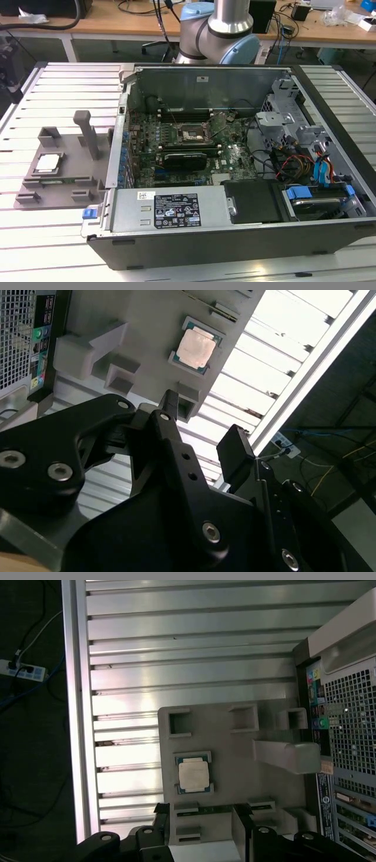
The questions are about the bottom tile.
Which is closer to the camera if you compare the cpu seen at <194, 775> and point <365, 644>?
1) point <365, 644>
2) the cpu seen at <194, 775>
1)
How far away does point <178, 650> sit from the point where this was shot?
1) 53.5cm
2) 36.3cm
2)
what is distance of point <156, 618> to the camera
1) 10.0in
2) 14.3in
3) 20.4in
2)
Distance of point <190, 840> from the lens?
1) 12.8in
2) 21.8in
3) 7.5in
1)
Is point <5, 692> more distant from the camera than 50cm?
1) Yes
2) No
1)
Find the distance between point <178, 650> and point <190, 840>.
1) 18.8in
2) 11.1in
2)
